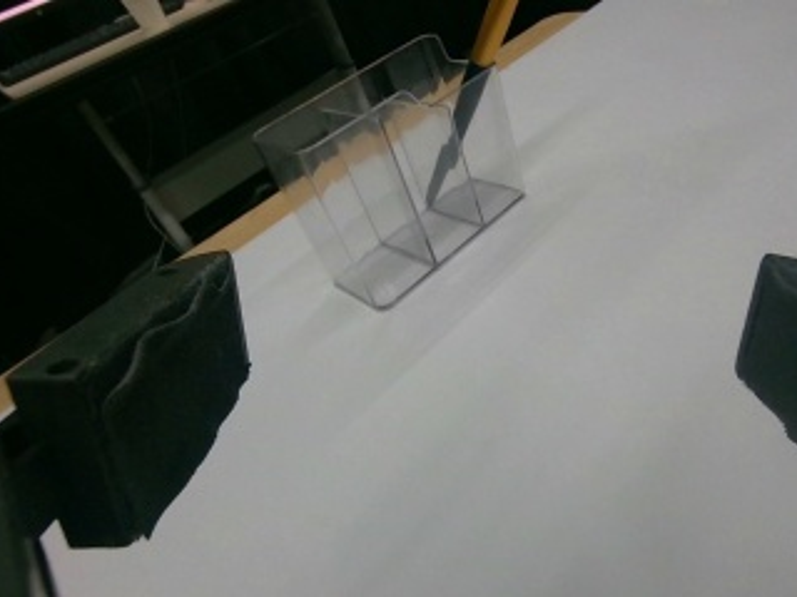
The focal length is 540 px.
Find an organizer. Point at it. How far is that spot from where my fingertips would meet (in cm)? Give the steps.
Where the fingertips would meet: at (477, 275), depth ≈ 10.8 cm
Organizer: at (397, 185), depth ≈ 28.0 cm
Forward = object depth − fingertip depth = 28.0 − 10.8 = 17.2 cm
Right of the fingertips ≈ -3.4 cm
Down from the fingertips ≈ -5.4 cm
Straight-line distance = √(forward² + right² + down²) = √(17.2² + (-3.4)² + (-5.4)²) = 18.3 cm
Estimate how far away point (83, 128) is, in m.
1.44
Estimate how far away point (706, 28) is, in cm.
47.0
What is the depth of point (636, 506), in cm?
18.2
